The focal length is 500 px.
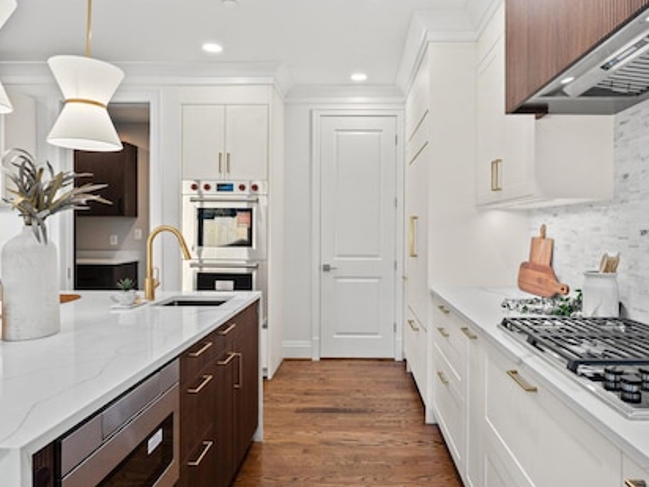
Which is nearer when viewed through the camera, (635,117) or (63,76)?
(635,117)

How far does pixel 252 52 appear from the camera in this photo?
3987 millimetres

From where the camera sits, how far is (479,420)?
6.56ft

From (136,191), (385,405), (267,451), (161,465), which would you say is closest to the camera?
(161,465)

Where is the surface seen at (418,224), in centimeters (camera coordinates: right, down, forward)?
(69, -14, 358)

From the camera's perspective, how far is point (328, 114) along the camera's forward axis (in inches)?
191

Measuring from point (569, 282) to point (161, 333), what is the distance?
1.99 metres

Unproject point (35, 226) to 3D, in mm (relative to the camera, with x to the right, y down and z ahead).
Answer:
(-943, -60, 1713)

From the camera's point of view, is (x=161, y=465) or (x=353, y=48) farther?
(x=353, y=48)

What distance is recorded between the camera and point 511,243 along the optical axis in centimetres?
318

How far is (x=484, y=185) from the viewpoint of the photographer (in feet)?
9.55

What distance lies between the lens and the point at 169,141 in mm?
4375

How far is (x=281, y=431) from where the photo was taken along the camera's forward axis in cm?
320

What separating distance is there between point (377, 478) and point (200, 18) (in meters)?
3.02

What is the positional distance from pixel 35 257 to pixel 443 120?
7.79ft

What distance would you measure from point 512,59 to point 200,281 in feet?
10.4

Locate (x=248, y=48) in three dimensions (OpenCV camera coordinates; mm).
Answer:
(-583, -1521, 3888)

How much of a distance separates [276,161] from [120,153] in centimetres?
214

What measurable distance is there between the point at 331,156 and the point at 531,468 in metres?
3.81

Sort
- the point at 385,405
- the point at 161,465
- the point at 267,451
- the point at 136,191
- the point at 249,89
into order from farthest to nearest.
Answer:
the point at 136,191 → the point at 249,89 → the point at 385,405 → the point at 267,451 → the point at 161,465

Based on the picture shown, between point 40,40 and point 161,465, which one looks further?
point 40,40

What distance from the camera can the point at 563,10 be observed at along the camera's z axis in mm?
1394

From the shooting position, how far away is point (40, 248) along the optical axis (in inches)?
65.3
